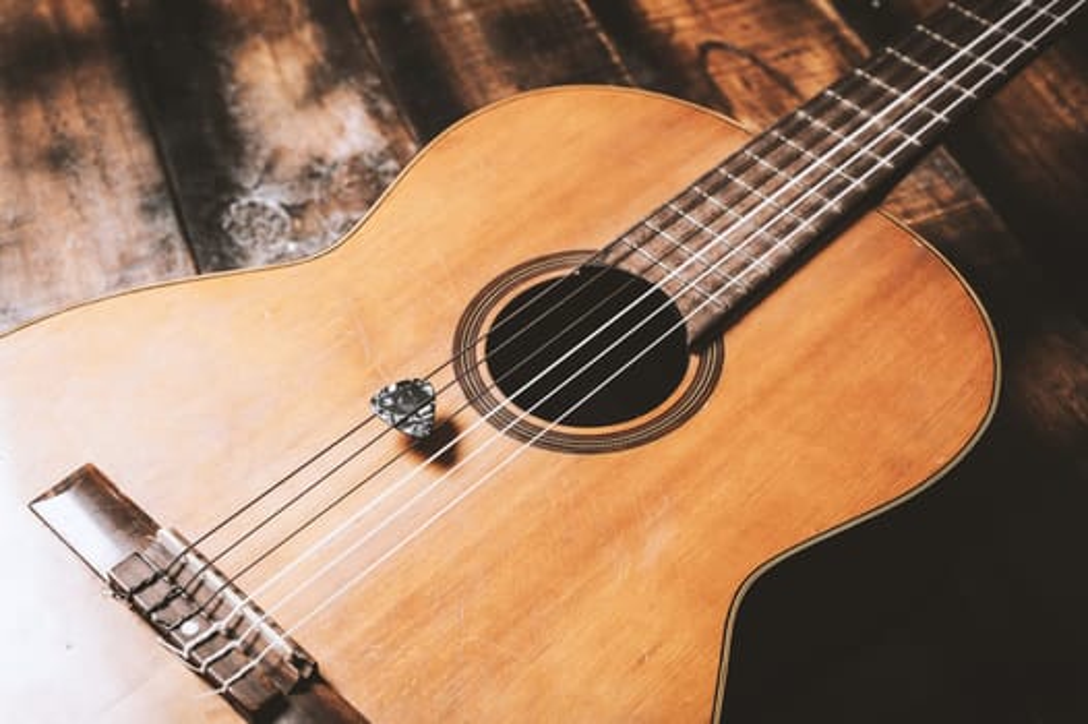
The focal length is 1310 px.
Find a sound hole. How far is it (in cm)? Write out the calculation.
Position in the image: (588, 348)
Edges: (487, 354), (685, 342)
Apparent size = sqrt((685 - 487)^2 + (354 - 342)^2) = 198 px
True size: about 9.0 cm
Distance from the camera = focal length * true size / apparent size = 1310 * 9.0 / 198 = 59.5 cm
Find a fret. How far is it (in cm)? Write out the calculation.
Position in the image: (710, 230)
Edges: (671, 201), (751, 259)
Apparent size = sqrt((751 - 671)^2 + (259 - 201)^2) = 99 px
True size: about 4.3 cm
Distance from the camera = focal length * true size / apparent size = 1310 * 4.3 / 99 = 56.9 cm
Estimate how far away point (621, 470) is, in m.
0.503
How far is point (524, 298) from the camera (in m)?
0.555
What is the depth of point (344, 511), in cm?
48.5
